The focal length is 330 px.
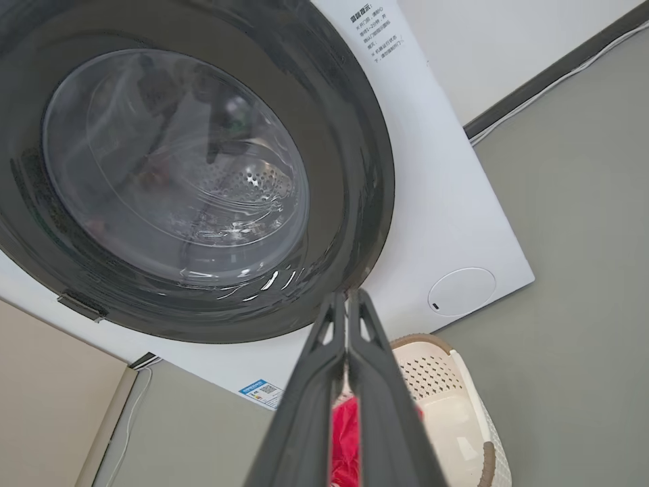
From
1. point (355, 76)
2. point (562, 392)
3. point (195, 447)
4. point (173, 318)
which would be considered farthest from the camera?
point (195, 447)

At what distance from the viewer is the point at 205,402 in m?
1.031

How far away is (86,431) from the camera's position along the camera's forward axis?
134.3 centimetres

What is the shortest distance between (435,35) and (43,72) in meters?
0.851

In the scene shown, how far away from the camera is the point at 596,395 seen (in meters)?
0.404

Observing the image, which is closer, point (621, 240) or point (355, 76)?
point (355, 76)

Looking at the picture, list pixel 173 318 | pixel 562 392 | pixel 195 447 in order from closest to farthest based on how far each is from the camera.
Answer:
pixel 562 392, pixel 173 318, pixel 195 447

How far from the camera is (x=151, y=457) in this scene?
3.437ft

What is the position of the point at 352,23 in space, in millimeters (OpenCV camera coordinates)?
(28, -217, 346)

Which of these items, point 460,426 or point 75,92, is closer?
point 75,92

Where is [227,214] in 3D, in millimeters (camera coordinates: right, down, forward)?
(-144, -42, 514)

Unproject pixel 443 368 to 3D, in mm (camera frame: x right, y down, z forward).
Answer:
(183, 192, 493)

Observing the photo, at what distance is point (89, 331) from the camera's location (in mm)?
1450

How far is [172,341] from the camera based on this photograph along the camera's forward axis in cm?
61.7

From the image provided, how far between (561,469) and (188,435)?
97.1 cm

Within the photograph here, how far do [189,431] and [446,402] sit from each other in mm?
825

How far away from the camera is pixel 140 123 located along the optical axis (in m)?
0.430

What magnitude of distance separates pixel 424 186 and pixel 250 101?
0.780ft

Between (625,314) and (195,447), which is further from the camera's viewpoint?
(195,447)

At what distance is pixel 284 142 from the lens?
422 millimetres

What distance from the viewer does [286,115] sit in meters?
0.369

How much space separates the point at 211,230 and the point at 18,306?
135.6 centimetres

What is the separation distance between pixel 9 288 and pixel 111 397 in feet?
1.937
